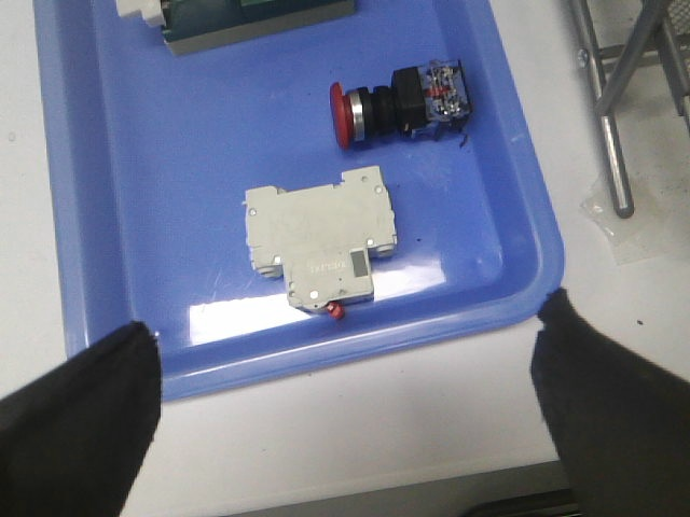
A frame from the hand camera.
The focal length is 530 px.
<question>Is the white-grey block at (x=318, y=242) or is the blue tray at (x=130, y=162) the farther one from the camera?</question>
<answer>blue tray</answer>
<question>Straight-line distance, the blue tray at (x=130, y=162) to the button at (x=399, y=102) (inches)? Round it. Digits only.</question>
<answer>7</answer>
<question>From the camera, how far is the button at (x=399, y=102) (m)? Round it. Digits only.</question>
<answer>0.29</answer>
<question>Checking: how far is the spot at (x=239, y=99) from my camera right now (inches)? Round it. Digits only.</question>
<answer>13</answer>
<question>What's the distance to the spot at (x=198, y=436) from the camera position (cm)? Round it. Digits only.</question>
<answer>29</answer>
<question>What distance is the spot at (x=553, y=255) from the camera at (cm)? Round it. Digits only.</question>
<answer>27</answer>
